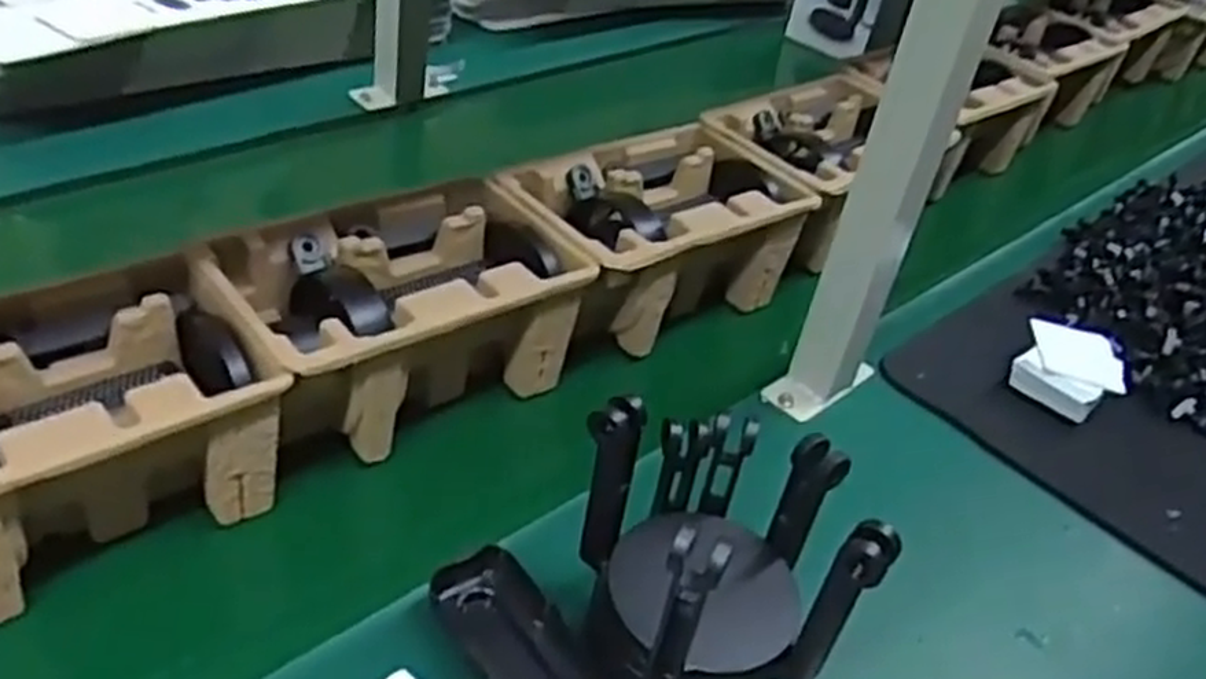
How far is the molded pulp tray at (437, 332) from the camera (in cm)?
68.0
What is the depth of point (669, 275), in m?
0.75
